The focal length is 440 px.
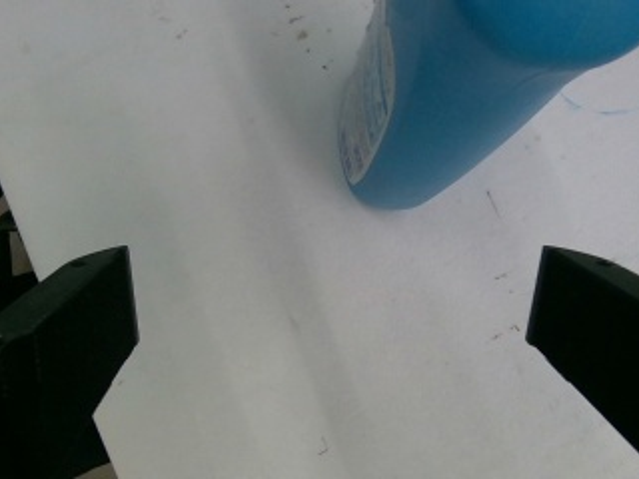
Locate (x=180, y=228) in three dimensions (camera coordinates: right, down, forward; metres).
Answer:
(-0.074, -0.006, 0.228)

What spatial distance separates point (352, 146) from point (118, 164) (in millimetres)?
128

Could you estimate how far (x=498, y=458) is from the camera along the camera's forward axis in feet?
0.737

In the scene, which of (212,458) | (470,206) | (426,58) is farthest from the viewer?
(470,206)

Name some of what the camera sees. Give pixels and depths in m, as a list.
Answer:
- bottle (450, 98): 0.111 m

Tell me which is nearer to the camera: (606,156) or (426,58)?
(426,58)

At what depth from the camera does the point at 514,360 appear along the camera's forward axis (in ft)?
0.756

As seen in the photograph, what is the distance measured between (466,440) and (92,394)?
0.201 m

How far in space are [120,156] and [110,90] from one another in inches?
1.51

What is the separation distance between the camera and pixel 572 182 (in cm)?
24.3

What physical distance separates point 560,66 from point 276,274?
0.166 metres

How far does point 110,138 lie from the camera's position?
230mm

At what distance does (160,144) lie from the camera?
0.232 m

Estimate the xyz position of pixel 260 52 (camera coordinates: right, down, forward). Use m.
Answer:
(-0.033, -0.105, 0.241)

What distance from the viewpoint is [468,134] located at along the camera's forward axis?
5.00 inches

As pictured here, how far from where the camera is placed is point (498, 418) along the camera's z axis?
22.7 centimetres

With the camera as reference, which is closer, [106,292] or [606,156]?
[106,292]

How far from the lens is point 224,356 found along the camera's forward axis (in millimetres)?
222
